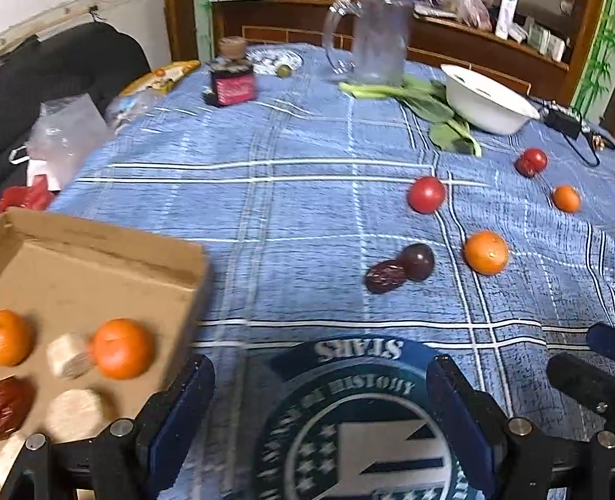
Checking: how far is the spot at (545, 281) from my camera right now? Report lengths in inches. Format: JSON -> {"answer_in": 8.6}
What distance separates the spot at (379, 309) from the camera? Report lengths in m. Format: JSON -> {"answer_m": 0.202}
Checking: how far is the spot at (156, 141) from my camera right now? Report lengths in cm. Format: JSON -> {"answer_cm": 29.4}
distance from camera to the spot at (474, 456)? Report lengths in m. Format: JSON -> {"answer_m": 0.064}
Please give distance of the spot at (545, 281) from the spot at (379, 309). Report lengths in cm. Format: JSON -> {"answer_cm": 14.8}
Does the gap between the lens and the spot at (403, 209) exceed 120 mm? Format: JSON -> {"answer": true}
